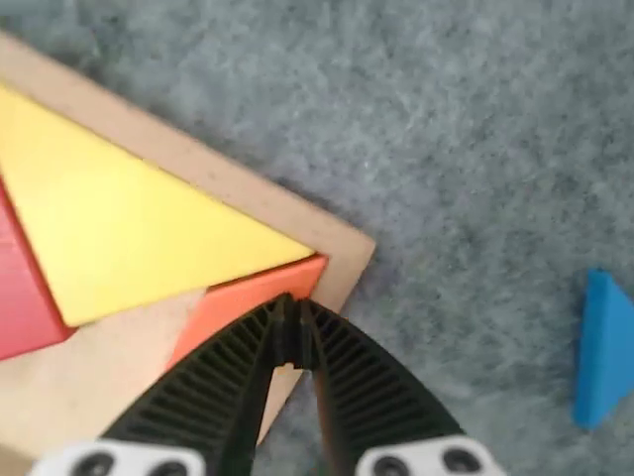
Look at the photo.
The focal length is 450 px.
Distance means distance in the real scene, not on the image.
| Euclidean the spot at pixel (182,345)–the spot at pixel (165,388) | 37 mm |
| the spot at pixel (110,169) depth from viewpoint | 111 mm |
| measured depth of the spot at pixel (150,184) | 113 mm |
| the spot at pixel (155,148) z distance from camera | 111 mm |
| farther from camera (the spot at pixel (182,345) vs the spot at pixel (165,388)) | The spot at pixel (182,345) |
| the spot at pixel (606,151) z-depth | 127 mm |
